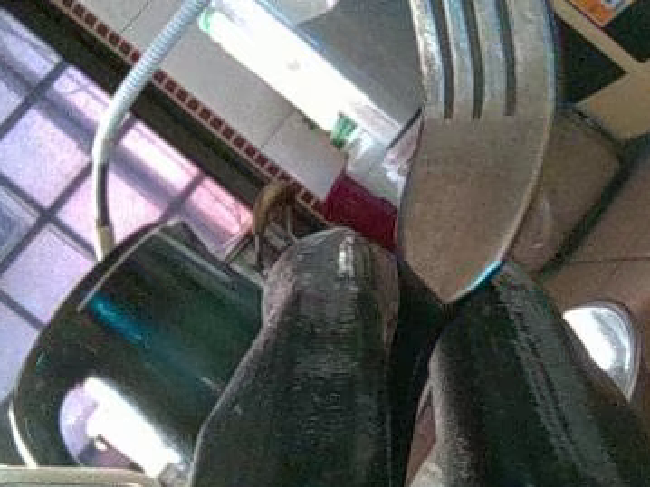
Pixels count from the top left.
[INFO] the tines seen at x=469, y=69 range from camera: 9 cm
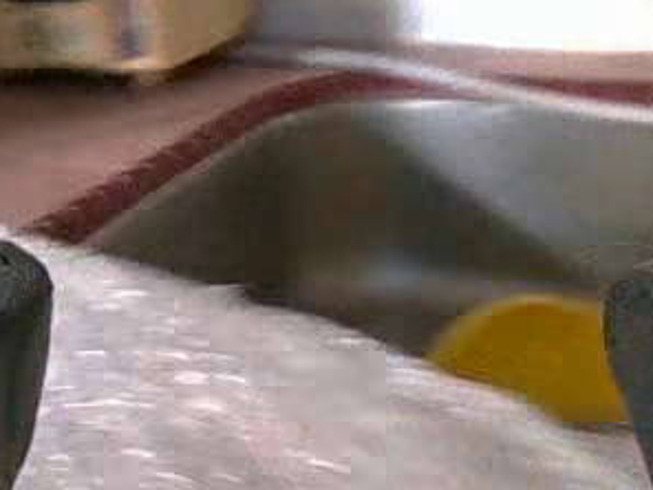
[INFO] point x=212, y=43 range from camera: 60 cm
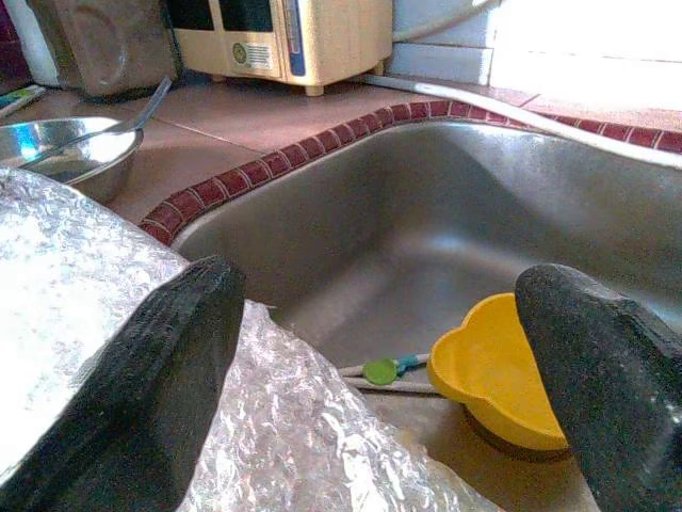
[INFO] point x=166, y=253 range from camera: 16 cm
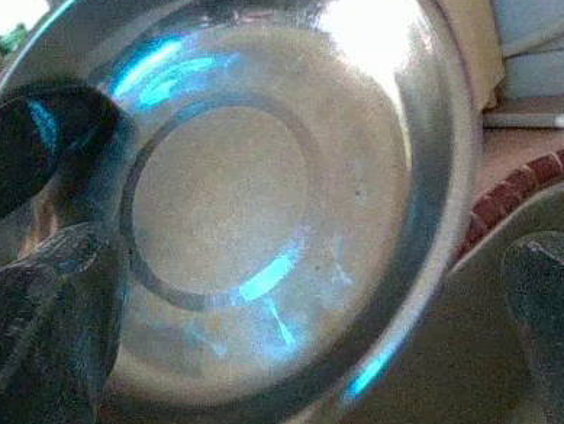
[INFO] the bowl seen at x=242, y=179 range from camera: 18 cm
